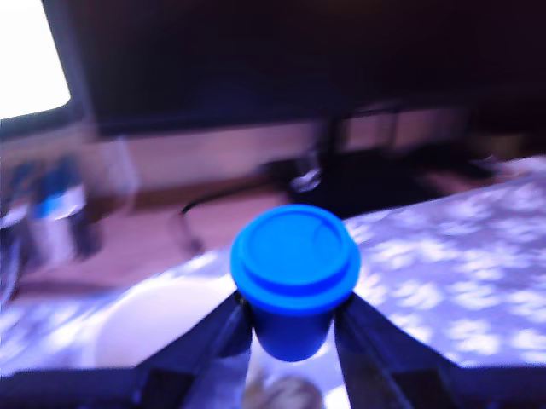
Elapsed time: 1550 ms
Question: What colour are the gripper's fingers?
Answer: Black or dark grey

Question: Depth of the blue capsule located at column 293, row 277 from the viewer?
Answer: about 0.096 meters

Question: Find the real distance, not the image one, between the blue capsule located at column 293, row 277 and the spot at pixel column 73, row 92.
Answer: about 0.295 meters

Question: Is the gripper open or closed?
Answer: Closed around an object

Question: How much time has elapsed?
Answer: 1550 ms

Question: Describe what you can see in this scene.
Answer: A dark gripper is at the bottom of the view, with a bright blue, round-topped object between its fingers. Below and behind it is a table with a floral-patterned cloth and a white round item. The blurry background shows dark screens, a stand and some cluttered items on a brownish surface.

